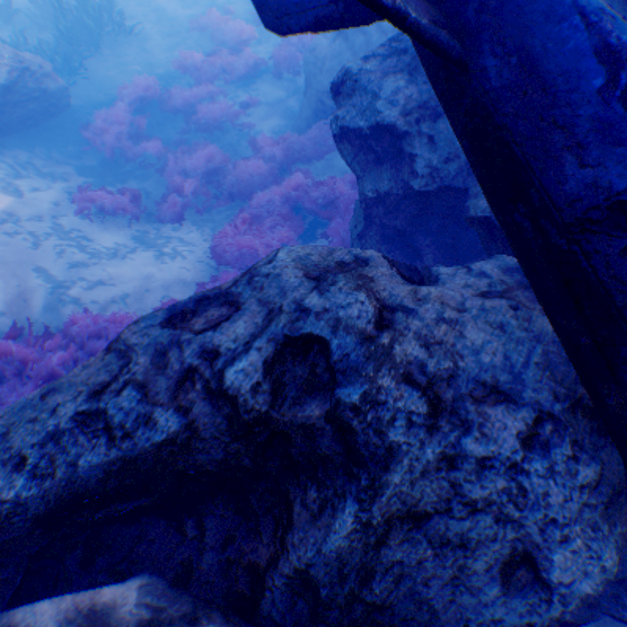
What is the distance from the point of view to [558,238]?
2.49 metres

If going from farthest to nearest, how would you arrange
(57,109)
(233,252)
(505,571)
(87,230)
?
1. (57,109)
2. (87,230)
3. (233,252)
4. (505,571)

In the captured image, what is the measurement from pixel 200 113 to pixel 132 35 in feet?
20.5

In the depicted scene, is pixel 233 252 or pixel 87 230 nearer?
pixel 233 252

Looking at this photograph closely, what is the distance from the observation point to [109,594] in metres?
2.91

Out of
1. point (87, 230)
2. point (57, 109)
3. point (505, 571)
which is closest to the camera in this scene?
point (505, 571)

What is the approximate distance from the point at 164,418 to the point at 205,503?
849 millimetres

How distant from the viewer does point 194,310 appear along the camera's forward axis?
3333 mm

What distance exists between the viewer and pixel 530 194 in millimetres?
2582

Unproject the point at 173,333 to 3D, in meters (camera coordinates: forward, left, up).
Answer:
(3.08, 0.79, -0.10)

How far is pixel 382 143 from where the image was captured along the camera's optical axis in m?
5.70

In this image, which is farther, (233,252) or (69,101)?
(69,101)

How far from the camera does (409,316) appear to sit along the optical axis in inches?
121

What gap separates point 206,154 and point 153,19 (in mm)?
9237

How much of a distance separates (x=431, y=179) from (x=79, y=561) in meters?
4.42

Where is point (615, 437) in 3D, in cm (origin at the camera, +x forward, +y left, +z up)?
(256, -157, -64)

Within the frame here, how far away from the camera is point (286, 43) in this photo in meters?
14.5

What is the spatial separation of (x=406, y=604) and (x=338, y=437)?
0.88 m

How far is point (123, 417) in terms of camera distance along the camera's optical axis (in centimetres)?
274

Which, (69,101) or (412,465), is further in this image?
(69,101)

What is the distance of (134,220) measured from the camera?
1097cm

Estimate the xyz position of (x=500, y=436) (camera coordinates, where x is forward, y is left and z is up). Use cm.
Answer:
(266, -99, -63)

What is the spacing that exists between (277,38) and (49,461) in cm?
1691
